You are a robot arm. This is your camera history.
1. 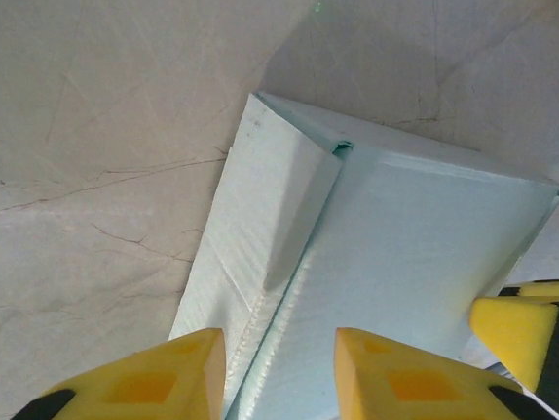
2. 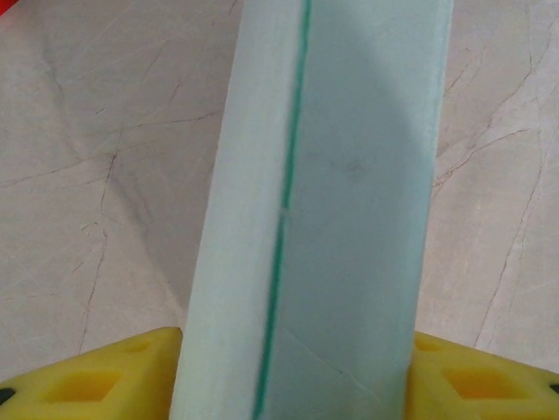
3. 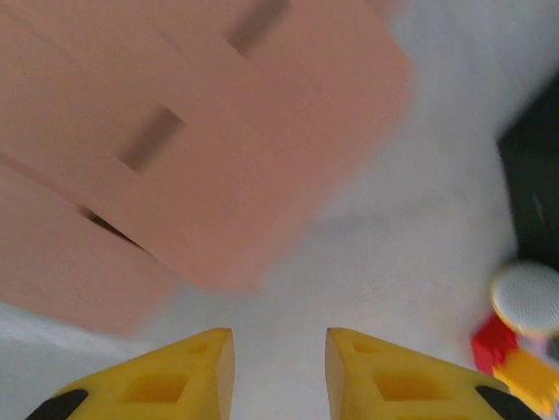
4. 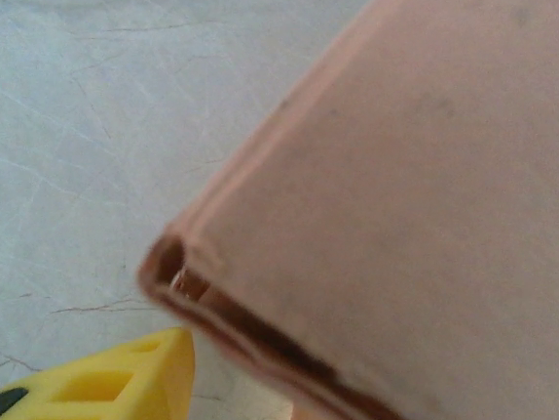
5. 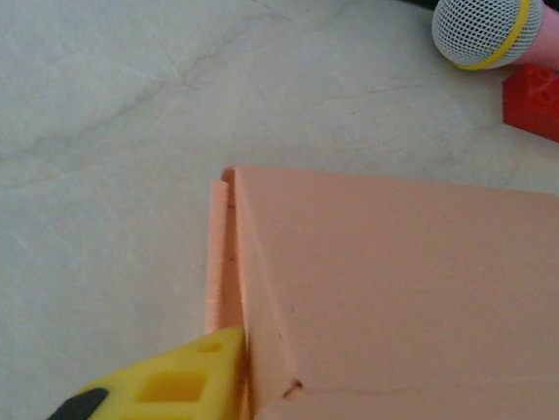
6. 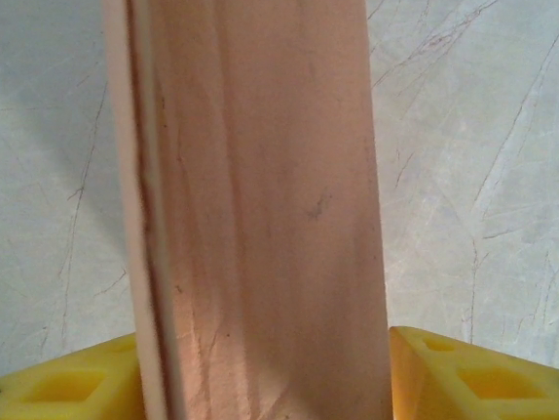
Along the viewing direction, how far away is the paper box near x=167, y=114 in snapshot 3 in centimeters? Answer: about 11.3 cm
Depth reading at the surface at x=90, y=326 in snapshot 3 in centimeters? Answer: about 13.3 cm
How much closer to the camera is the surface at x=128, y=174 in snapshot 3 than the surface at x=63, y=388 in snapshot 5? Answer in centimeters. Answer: 2.8 cm
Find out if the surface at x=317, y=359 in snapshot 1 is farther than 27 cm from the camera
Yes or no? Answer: no
